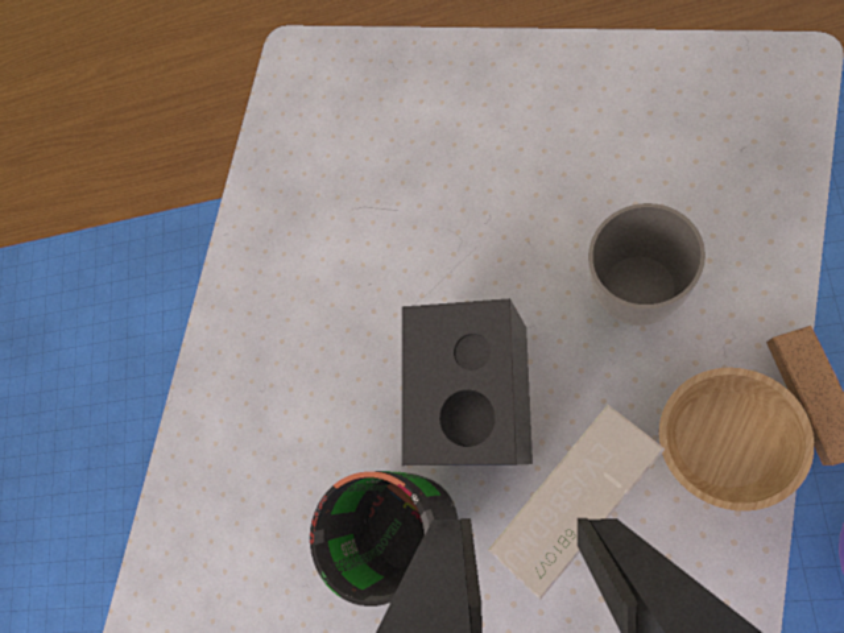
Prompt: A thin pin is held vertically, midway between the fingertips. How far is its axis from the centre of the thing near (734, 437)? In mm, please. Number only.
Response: 76

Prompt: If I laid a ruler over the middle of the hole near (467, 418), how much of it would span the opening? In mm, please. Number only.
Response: 25

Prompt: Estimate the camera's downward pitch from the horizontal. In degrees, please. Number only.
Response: 70

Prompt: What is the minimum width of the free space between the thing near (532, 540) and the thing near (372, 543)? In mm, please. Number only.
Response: 31

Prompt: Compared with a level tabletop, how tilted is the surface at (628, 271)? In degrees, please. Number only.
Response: 0

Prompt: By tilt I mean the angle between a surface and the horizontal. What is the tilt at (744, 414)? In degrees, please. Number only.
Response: 0

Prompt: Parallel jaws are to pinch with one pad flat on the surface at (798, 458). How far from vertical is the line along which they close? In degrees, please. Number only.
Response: 78

